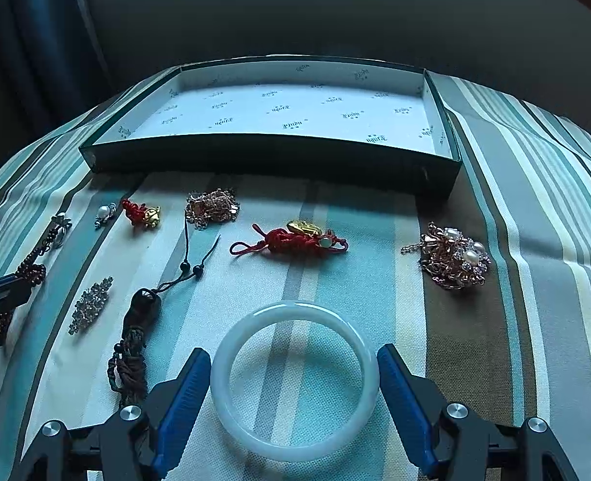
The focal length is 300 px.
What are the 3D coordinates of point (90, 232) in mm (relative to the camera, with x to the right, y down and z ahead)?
(-162, -11, 196)

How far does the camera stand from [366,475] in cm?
9.1

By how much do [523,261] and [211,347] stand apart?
0.19 m

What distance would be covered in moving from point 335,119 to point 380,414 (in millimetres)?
246

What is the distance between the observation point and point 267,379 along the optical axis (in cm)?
12.2

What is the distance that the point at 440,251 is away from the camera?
0.15 meters

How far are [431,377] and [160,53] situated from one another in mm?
987

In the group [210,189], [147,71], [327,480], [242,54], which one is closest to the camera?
[327,480]

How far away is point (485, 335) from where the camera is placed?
125 millimetres

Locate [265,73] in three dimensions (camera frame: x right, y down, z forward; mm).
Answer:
(-38, -217, 340)

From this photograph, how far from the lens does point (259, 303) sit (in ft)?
0.49

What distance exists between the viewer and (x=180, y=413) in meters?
0.07

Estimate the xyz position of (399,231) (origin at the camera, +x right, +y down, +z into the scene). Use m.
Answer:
(0.062, -0.006, 0.172)

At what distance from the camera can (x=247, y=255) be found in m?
0.17

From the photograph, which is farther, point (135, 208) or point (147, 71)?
point (147, 71)

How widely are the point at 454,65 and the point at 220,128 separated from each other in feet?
2.18

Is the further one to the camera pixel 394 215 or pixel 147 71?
pixel 147 71

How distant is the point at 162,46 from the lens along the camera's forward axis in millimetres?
685

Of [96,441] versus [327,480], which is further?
[327,480]

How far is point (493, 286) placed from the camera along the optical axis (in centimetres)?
14.2

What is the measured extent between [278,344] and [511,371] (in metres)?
0.12

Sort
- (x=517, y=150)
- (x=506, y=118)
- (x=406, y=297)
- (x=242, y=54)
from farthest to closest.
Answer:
(x=242, y=54)
(x=506, y=118)
(x=517, y=150)
(x=406, y=297)

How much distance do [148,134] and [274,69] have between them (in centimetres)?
17.3
